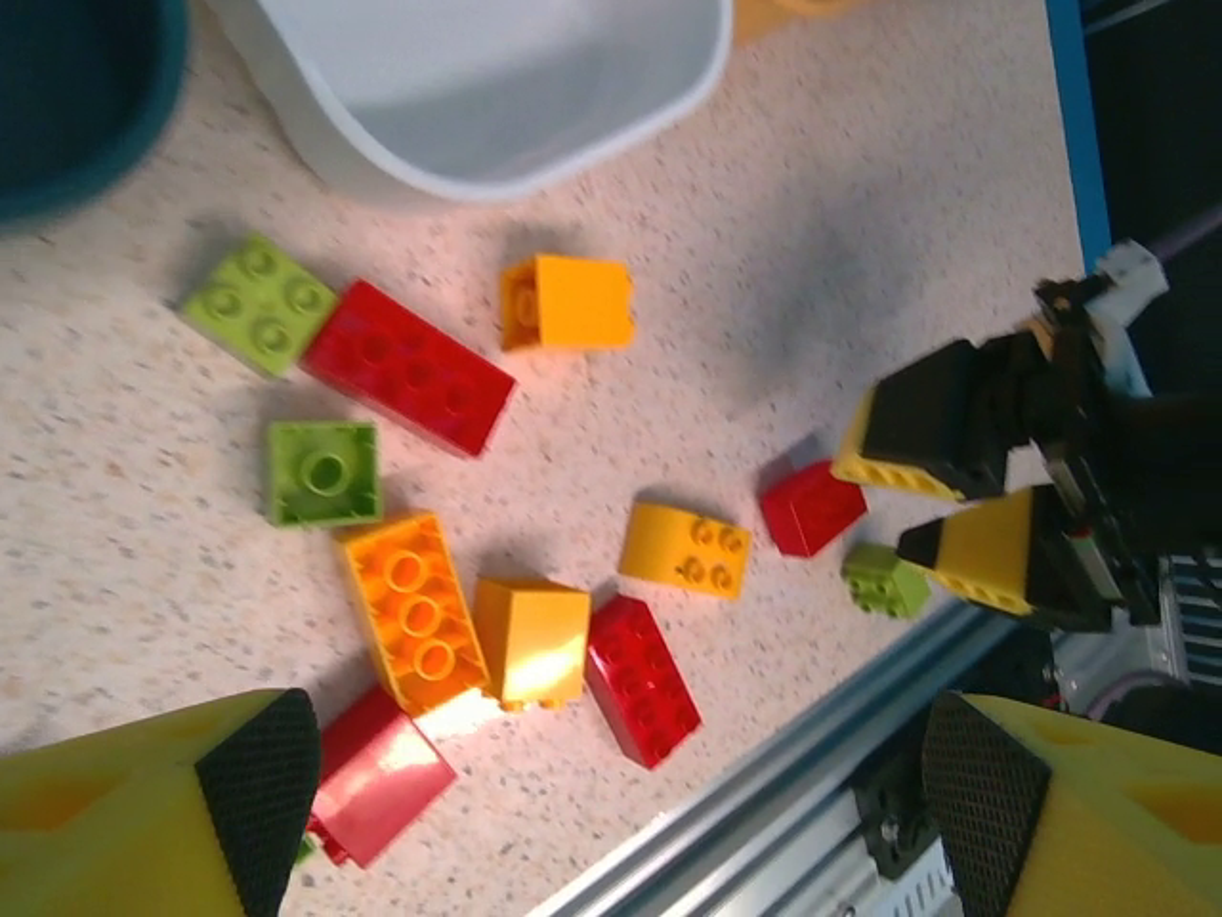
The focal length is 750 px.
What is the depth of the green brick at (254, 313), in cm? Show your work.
Actual span ≈ 3.3 cm
Edges: (227, 348), (295, 263)
Span in the image = sqrt((295 - 227)^2 + (348 - 263)^2) = 109 px
Distance from the camera = focal length * actual span / span in the image = 750 * 3.3 / 109 = 22.7 cm
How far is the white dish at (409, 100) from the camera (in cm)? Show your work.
Actual span ≈ 13.6 cm
Edges: (272, 103), (697, 103)
Span in the image = 697 - 272 = 425 px
Distance from the camera = focal length * actual span / span in the image = 750 * 13.6 / 425 = 24.0 cm
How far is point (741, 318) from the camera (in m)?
0.35
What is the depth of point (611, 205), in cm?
31.2
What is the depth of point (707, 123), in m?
0.34
